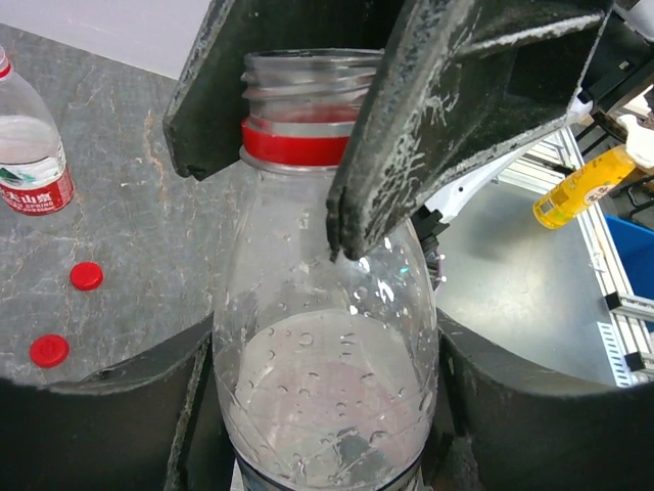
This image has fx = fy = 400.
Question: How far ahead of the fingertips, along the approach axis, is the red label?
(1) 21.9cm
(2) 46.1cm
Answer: 1

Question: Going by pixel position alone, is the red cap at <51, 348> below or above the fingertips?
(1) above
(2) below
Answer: 2

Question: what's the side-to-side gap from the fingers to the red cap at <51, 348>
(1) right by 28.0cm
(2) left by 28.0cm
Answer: 2

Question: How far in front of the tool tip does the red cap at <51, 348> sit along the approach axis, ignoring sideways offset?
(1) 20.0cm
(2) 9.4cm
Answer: 2

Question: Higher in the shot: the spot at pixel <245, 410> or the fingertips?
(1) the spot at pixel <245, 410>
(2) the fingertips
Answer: 2

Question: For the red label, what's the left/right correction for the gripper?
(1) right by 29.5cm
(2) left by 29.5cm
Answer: 2

